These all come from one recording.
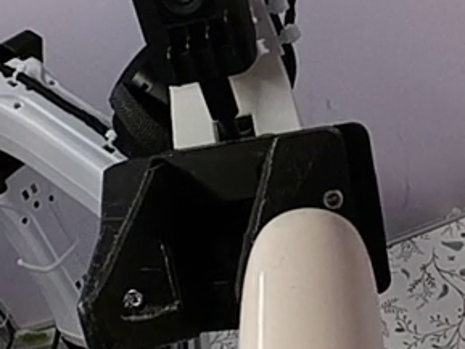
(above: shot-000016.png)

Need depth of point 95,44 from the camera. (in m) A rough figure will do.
The picture puts point 95,44 at a depth of 0.65 meters.
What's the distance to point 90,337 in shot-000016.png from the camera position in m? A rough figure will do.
The z-distance from the camera to point 90,337 in shot-000016.png is 0.13 meters.
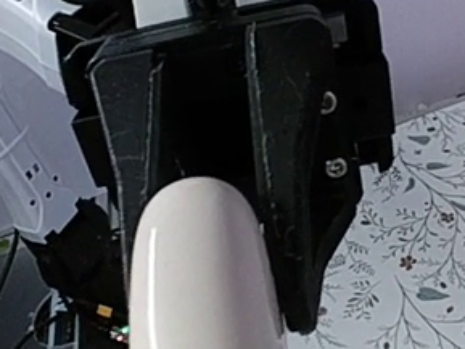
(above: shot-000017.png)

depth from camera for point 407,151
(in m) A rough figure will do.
The camera depth at point 407,151 is 0.68 meters.
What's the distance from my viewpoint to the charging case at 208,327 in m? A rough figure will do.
The distance from the camera to the charging case at 208,327 comes out to 0.08 meters.
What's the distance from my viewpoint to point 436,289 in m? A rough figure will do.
The camera is separated from point 436,289 by 0.51 meters.
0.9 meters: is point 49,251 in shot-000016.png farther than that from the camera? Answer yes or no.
no
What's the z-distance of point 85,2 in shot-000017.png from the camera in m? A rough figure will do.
The camera sees point 85,2 in shot-000017.png at a depth of 0.31 meters.
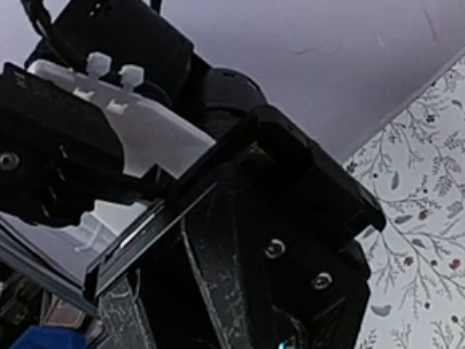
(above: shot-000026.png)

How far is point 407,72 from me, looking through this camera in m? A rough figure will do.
The depth of point 407,72 is 0.76 meters.
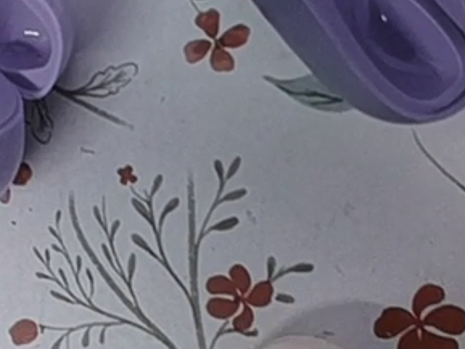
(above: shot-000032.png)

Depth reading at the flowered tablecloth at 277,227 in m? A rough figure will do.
Measured from the camera, the flowered tablecloth at 277,227 is 0.10 meters away.
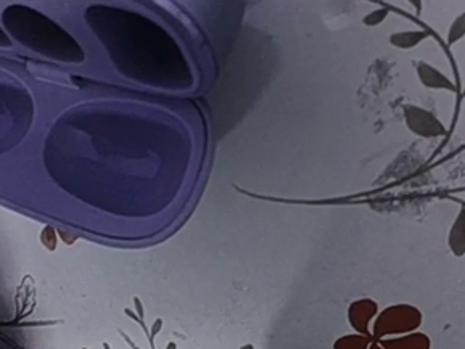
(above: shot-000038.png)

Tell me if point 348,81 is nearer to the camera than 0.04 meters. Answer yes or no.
no
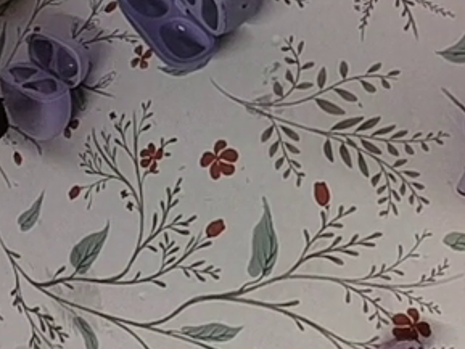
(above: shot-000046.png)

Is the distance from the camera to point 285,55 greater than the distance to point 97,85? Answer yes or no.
no
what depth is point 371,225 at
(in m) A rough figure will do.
The distance from the camera to point 371,225 is 0.20 meters.
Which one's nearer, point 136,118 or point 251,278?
Weighing point 136,118 against point 251,278 for camera distance, the nearer is point 251,278.
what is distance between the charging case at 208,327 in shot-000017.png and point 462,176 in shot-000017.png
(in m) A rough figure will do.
The 3D distance between the charging case at 208,327 in shot-000017.png and point 462,176 in shot-000017.png comes to 0.61 meters.
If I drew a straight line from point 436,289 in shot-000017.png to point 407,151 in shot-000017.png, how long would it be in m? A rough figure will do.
In the real scene, point 436,289 in shot-000017.png and point 407,151 in shot-000017.png are separated by 0.22 meters, point to point.
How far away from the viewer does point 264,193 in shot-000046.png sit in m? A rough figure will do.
The depth of point 264,193 in shot-000046.png is 0.23 meters.
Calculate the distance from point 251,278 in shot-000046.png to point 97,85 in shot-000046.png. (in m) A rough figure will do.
A string stretched from point 251,278 in shot-000046.png to point 97,85 in shot-000046.png would measure 0.13 meters.
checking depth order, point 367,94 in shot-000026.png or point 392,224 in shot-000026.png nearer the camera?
Looking at point 367,94 in shot-000026.png and point 392,224 in shot-000026.png, what sits nearer the lens is point 392,224 in shot-000026.png.
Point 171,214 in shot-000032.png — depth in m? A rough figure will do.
The camera sees point 171,214 in shot-000032.png at a depth of 0.11 meters.
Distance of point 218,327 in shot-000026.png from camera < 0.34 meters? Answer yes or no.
yes
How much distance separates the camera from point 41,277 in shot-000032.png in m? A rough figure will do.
The distance from the camera to point 41,277 in shot-000032.png is 0.11 meters.
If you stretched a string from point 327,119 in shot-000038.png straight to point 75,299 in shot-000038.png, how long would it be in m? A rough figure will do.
Point 75,299 in shot-000038.png lies at a distance from point 327,119 in shot-000038.png of about 0.07 meters.
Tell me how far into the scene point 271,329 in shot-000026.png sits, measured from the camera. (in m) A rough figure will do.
Looking through the camera, point 271,329 in shot-000026.png is about 0.14 meters away.
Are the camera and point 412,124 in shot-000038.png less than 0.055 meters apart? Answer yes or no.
no
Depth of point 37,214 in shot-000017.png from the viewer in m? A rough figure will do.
Looking through the camera, point 37,214 in shot-000017.png is about 0.50 meters away.
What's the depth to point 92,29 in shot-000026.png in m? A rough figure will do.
The distance between the lens and point 92,29 in shot-000026.png is 0.22 meters.
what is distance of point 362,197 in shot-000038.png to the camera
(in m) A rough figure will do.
Measured from the camera, point 362,197 in shot-000038.png is 0.09 meters away.
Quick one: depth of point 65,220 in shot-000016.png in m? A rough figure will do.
Seen from the camera, point 65,220 in shot-000016.png lies at a depth of 0.49 meters.
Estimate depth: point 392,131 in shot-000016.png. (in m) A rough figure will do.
The z-distance from the camera to point 392,131 in shot-000016.png is 0.74 meters.
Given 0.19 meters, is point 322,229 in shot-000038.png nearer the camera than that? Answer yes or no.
yes
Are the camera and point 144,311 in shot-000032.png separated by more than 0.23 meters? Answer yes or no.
no
